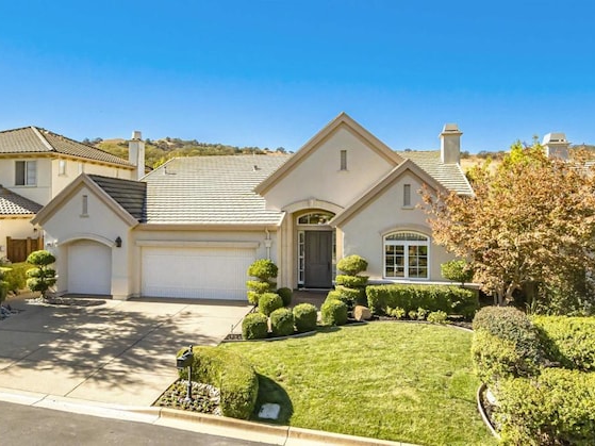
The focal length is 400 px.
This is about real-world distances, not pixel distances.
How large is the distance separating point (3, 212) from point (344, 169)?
18.6 m

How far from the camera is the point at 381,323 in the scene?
1354 centimetres

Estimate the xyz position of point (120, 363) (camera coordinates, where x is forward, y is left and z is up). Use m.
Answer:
(10.38, 4.58, -3.64)

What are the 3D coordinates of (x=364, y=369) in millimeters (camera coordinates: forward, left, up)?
(9367, -1559, -3417)

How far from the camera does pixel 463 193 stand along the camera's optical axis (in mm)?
16878

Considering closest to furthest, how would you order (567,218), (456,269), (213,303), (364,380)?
(364,380)
(567,218)
(456,269)
(213,303)

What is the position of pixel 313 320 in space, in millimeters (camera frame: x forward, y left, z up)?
(12591, -499, -3066)

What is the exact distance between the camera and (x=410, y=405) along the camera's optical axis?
7.90 metres

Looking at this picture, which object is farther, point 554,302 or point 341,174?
point 341,174

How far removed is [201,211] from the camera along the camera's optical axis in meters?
18.5

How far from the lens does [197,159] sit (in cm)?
2518

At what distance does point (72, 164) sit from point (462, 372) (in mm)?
27295

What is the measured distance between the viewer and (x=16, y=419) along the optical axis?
7.53 m

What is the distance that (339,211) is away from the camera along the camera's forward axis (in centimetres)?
1763

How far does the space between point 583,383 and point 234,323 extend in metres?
10.2

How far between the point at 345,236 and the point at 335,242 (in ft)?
7.42

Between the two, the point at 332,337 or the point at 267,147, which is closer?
the point at 332,337

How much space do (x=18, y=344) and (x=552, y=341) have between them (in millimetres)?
14148

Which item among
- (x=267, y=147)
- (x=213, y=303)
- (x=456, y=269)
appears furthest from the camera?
(x=267, y=147)

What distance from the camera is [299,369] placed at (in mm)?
9462

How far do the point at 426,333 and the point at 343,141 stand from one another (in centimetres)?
908

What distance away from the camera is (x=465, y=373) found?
30.4 ft

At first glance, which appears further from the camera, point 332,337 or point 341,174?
point 341,174
